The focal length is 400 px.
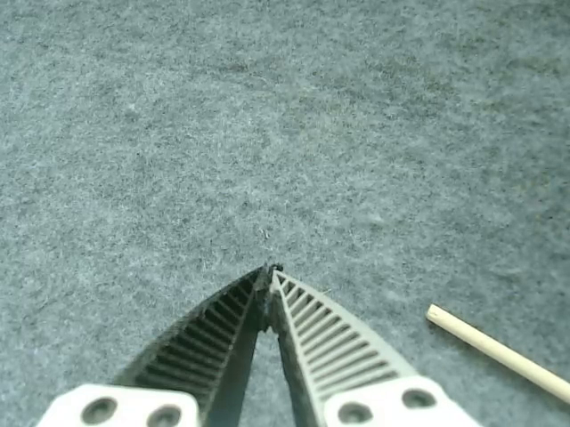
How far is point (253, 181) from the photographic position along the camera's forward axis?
0.178m

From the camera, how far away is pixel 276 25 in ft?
0.684

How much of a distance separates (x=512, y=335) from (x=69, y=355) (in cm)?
16.8

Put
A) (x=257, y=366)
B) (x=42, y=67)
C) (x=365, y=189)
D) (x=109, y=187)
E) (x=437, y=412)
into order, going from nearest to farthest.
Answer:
(x=437, y=412) < (x=257, y=366) < (x=365, y=189) < (x=109, y=187) < (x=42, y=67)

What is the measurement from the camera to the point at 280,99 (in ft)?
0.630

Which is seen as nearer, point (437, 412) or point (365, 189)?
point (437, 412)

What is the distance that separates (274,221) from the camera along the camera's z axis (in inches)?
6.67

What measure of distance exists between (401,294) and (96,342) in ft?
0.398

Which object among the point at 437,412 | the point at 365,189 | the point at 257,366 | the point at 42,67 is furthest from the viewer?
the point at 42,67

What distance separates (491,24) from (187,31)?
0.497 feet

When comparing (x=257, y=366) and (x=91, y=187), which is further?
(x=91, y=187)

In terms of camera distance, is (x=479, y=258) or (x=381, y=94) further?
(x=381, y=94)

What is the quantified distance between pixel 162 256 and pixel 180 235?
1.2 centimetres

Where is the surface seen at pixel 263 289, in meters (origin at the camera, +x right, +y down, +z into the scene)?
(-0.006, 0.022, 0.114)

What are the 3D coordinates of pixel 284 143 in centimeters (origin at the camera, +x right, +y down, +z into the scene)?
(0.0, -3.1, 18.3)

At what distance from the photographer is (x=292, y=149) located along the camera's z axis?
0.181 metres

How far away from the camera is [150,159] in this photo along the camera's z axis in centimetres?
19.1

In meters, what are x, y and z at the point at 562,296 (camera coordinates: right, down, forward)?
(0.098, 0.030, 0.143)

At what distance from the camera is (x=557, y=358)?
0.136 meters

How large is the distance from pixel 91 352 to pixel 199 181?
8.3 centimetres

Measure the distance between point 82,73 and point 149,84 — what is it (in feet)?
0.137

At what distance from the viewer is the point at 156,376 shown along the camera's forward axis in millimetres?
79

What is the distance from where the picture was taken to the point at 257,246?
0.546ft
